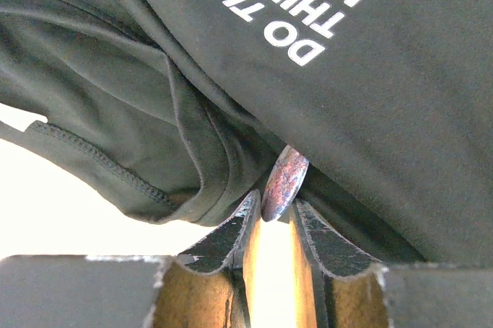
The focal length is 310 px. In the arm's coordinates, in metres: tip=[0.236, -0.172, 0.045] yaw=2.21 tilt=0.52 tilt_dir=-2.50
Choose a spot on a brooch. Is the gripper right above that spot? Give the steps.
Brooch: at (284, 181)
Going straight down, the gripper lands at: (275, 174)
Gap right in the image ≈ 0.004 m
Gap up in the image ≈ 0.012 m (measured in the arm's xy plane; from this camera angle, the point appears below the landing spot)
Image right, in the arm's axes = (cos(yaw), sin(yaw)) = (cos(2.21), sin(2.21)) = (-0.597, 0.803)
Image up, in the arm's axes = (-sin(yaw), cos(yaw)) = (-0.803, -0.597)
Move = gap right × image right + gap up × image up = 0.004 × (-0.597, 0.803) + 0.012 × (-0.803, -0.597) = (-0.012, -0.004) m
Goal = tip + move = (0.236, -0.172) + (-0.012, -0.004) = (0.224, -0.176) m
Distance to move = √((-0.012)² + (-0.004)²) = 0.013 m
Lined up (within 0.02 m)? 0.013 < 0.02, so yes
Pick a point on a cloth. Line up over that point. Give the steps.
Cloth: at (413, 130)
Going straight down, the gripper lands at: (275, 174)
Gap right in the image ≈ 0.055 m
Gap up in the image ≈ 0.037 m
Image right, in the arm's axes = (cos(yaw), sin(yaw)) = (cos(2.21), sin(2.21)) = (-0.597, 0.803)
Image up, in the arm's axes = (-sin(yaw), cos(yaw)) = (-0.803, -0.597)
Move = gap right × image right + gap up × image up = 0.055 × (-0.597, 0.803) + 0.037 × (-0.803, -0.597) = (-0.063, 0.022) m
Goal = tip + move = (0.236, -0.172) + (-0.063, 0.022) = (0.173, -0.150) m
Distance to move = √((-0.063)² + 0.022²) = 0.067 m
Lined up to begin with (within 0.02 m)? 0.067 ≥ 0.02, so no
